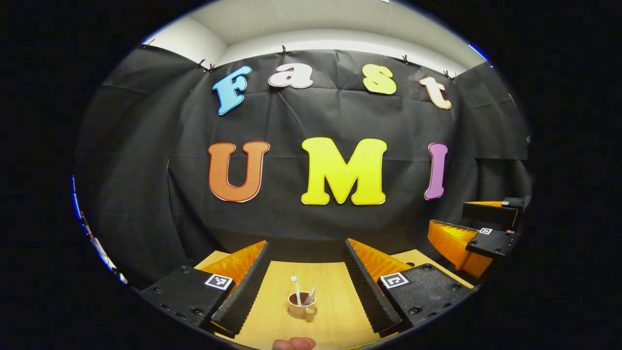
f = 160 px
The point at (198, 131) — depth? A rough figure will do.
55cm
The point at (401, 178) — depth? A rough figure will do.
54cm
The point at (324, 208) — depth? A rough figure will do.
55cm
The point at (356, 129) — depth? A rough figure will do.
56cm
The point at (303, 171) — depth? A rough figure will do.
57cm
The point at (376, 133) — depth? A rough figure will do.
56cm
